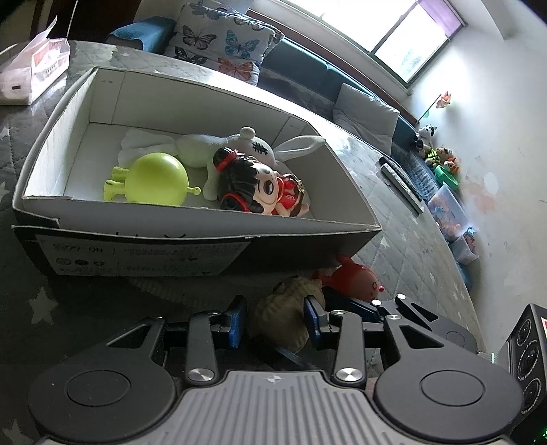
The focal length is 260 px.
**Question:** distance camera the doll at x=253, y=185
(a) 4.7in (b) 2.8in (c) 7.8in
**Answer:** c

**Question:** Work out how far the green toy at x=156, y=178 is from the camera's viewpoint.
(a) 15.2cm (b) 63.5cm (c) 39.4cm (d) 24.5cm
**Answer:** a

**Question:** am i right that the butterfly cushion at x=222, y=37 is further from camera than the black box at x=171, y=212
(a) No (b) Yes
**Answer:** b

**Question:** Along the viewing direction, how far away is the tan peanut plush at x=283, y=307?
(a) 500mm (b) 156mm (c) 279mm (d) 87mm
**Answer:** b

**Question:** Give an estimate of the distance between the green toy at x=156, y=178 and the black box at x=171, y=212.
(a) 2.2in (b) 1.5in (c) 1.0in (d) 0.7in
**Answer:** a

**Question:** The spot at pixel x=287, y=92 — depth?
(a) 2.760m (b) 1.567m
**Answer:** b

